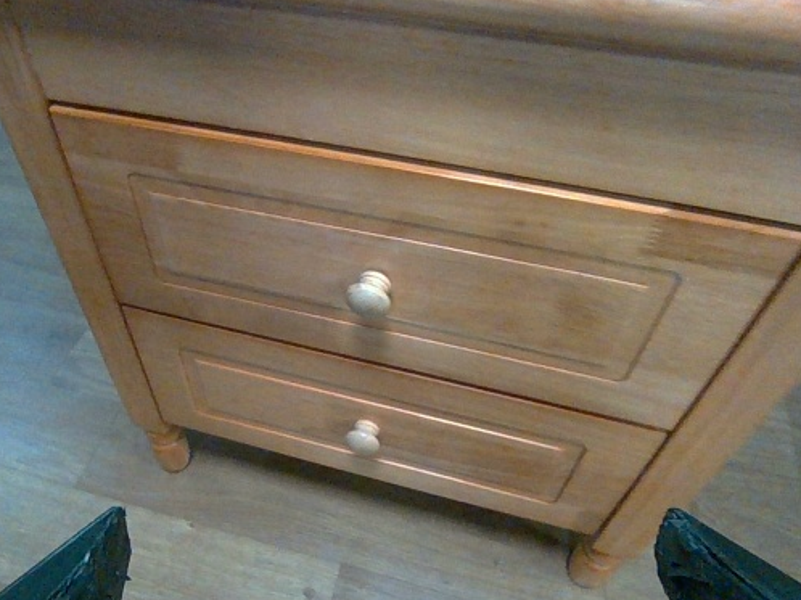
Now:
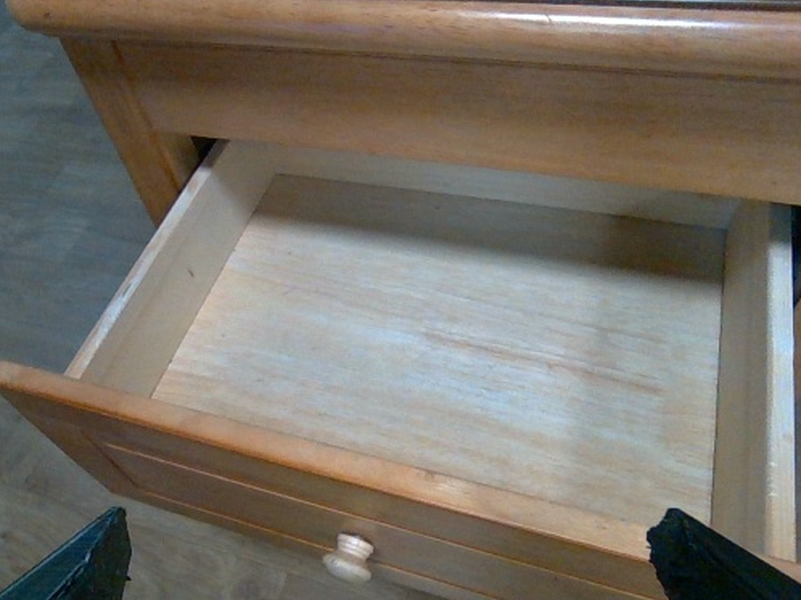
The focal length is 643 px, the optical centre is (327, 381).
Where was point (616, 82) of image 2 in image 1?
[578, 59]
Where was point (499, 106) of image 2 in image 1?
[446, 83]
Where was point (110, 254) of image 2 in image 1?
[3, 279]
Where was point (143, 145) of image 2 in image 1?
[32, 115]
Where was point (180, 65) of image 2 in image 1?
[79, 11]
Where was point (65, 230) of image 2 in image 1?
out of view
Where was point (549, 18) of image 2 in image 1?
out of view
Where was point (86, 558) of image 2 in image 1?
on the gripper
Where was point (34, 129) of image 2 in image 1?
out of view
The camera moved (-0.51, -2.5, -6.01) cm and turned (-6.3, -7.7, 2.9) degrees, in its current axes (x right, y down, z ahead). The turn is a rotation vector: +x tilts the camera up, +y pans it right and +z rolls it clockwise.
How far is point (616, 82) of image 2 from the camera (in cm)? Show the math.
Same point in image 1: (578, 59)
Lens distortion: small
Without the rotation = (578, 59) rotated by (6.3, 7.7, -2.9) degrees = (684, -78)
Disparity in y = -78 − 82 = -160 px
Pixels from centre = -78 − 381 = -459 px
Depth = (focal length × move down − pixels from centre × move ahead) ÷ disparity = (643 × (-2.5) − (-459) × (-6.01)) ÷ (-160) = (-1607.5 − 2758.59) ÷ (-160) = -4366.09 ÷ (-160) = 27.3 cm
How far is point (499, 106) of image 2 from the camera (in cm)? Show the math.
Same point in image 1: (446, 83)
Lens distortion: small
Without the rotation = (446, 83) rotated by (6.3, 7.7, -2.9) degrees = (530, -29)
Disparity in y = -29 − 106 = -135 px
Pixels from centre = -29 − 381 = -410 px
Depth = (focal length × move down − pixels from centre × move ahead) ÷ disparity = (643 × (-2.5) − (-410) × (-6.01)) ÷ (-135) = (-1607.5 − 2464.1) ÷ (-135) = -4071.6 ÷ (-135) = 30.2 cm
